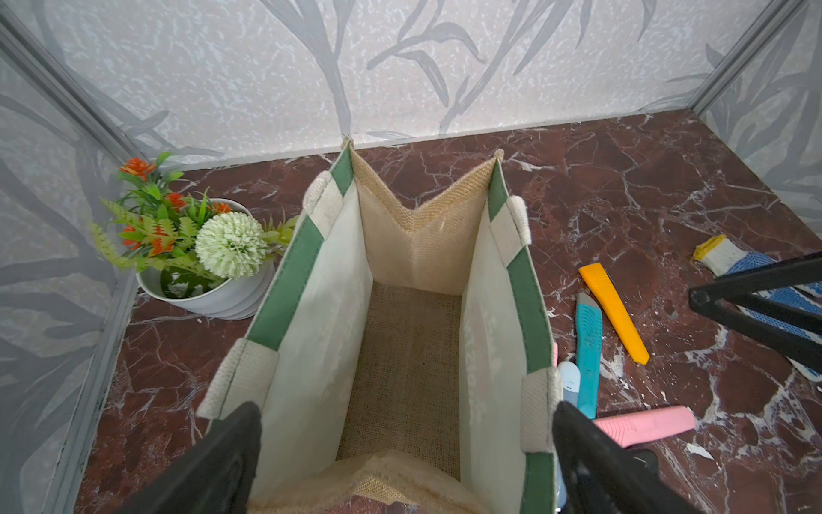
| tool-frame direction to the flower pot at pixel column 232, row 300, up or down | down |
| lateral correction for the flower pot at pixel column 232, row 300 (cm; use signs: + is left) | +20.7 |
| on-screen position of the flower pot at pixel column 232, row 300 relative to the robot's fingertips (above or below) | above |
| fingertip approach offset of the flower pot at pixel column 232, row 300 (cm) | 21.6 |
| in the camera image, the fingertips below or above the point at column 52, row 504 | above |
